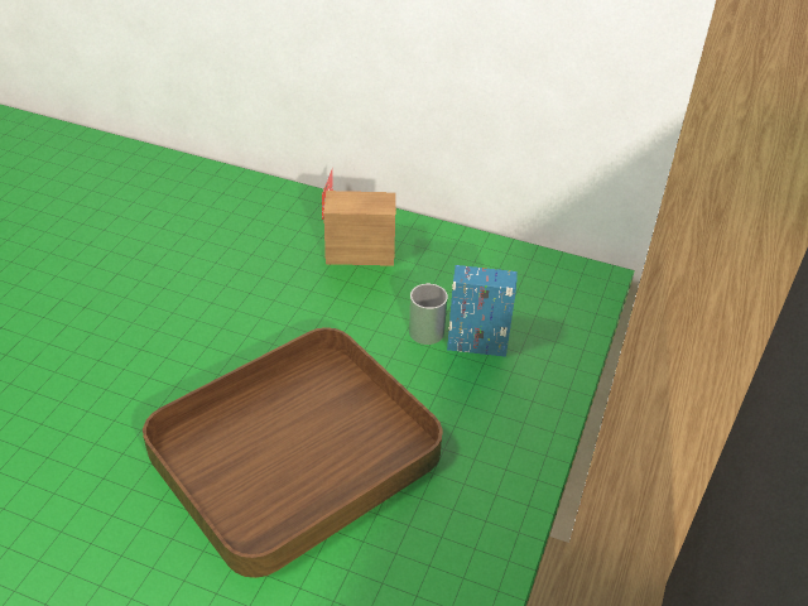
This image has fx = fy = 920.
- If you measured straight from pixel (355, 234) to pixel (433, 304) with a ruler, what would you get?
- 16 cm
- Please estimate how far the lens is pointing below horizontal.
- 43°
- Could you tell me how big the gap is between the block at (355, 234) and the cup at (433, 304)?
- 12 cm
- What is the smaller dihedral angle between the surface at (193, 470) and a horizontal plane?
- 0°
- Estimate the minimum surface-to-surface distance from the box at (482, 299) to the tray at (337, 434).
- 11 cm
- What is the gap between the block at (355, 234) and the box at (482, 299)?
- 15 cm
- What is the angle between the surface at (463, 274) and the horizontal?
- 0°
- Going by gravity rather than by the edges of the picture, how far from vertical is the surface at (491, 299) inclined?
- 0°
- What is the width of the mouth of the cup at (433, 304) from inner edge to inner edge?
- 4 cm
